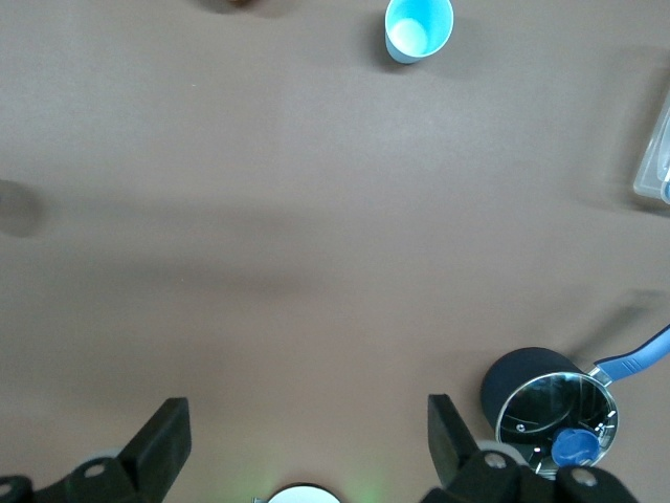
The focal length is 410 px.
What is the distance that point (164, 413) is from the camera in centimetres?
13.4

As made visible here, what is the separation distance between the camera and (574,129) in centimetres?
55.3

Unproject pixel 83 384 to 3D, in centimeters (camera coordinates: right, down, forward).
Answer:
(-41.2, 21.2, 64.9)

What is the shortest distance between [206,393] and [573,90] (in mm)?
701

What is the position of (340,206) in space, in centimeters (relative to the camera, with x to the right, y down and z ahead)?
(0.4, -6.6, 58.2)

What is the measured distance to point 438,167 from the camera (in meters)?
0.568

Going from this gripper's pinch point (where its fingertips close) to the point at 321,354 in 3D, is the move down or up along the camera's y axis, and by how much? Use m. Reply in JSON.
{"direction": "down", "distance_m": 0.099}

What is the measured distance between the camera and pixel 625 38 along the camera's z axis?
526 mm

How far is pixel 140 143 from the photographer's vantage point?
0.561m

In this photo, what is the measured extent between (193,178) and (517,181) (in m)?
0.460

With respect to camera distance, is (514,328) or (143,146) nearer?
(143,146)

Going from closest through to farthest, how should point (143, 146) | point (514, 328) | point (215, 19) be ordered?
1. point (215, 19)
2. point (143, 146)
3. point (514, 328)

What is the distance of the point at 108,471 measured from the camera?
0.339ft

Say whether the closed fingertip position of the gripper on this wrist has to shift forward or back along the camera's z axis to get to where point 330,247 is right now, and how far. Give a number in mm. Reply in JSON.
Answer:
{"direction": "forward", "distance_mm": 432}

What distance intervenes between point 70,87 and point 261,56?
0.864 feet

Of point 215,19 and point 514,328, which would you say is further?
point 514,328

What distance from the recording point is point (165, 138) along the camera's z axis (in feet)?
1.837

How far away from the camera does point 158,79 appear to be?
54.2 cm

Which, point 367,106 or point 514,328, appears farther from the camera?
point 514,328

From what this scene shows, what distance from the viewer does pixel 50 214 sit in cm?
58.5

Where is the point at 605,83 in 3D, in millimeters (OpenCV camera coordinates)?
(360, -228, 538)

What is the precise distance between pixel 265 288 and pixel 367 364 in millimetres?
200

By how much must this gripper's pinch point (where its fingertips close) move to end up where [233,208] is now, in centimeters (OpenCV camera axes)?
(-13.8, -12.5, 41.8)

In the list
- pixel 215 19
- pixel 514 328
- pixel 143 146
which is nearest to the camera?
pixel 215 19

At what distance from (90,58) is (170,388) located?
495 millimetres

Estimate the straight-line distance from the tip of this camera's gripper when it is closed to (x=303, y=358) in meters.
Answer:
0.487

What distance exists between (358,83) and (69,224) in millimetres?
463
